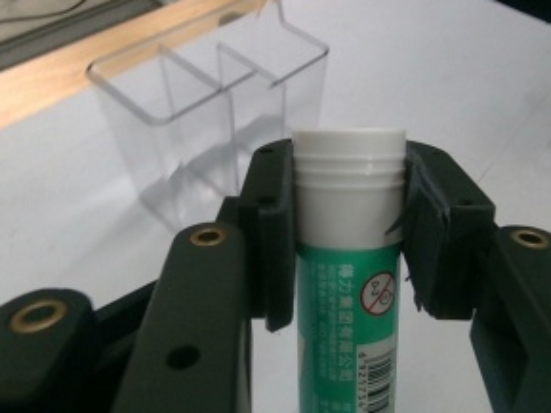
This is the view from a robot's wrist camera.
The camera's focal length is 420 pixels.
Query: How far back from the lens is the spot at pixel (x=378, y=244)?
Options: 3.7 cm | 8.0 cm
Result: 8.0 cm
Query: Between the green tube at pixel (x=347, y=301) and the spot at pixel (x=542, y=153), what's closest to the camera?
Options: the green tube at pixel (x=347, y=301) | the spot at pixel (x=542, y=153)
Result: the green tube at pixel (x=347, y=301)
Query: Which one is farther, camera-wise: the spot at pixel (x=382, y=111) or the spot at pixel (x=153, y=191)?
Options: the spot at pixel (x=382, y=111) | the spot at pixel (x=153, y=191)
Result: the spot at pixel (x=382, y=111)
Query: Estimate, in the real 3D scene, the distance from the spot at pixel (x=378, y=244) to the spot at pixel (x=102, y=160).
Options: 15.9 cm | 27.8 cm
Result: 27.8 cm
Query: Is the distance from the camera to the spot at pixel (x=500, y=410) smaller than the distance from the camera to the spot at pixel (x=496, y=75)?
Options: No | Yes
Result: Yes
